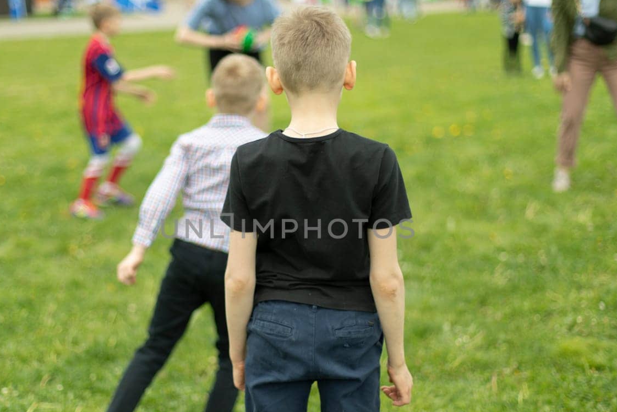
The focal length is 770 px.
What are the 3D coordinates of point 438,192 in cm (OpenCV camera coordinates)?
(121, -12, 722)

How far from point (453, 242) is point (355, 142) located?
3974 mm

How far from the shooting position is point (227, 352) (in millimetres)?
3401

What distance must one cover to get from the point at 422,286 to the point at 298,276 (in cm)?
318

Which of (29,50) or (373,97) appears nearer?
(373,97)

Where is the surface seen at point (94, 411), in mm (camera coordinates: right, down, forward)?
(-1098, 1054, 3888)

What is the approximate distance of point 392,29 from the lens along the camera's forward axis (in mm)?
24746

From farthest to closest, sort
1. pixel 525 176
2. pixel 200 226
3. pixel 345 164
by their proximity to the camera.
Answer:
1. pixel 525 176
2. pixel 200 226
3. pixel 345 164

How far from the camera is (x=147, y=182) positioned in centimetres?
783

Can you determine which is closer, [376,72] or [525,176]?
[525,176]

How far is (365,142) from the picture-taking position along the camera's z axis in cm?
222

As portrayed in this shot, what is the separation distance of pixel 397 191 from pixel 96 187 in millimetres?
5665

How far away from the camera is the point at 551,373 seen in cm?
411

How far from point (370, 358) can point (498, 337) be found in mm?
2445

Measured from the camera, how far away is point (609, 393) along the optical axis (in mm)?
3855

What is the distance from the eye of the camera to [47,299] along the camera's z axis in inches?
204

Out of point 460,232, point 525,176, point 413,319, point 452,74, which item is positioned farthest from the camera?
point 452,74

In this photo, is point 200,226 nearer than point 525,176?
Yes

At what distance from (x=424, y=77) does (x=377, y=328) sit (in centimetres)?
1158

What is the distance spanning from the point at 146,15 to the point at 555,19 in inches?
1155

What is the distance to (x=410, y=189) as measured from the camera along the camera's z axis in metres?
7.30

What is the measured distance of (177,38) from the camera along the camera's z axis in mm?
6975

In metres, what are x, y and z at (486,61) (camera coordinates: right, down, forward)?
(3.50, -2.83, 15.29)
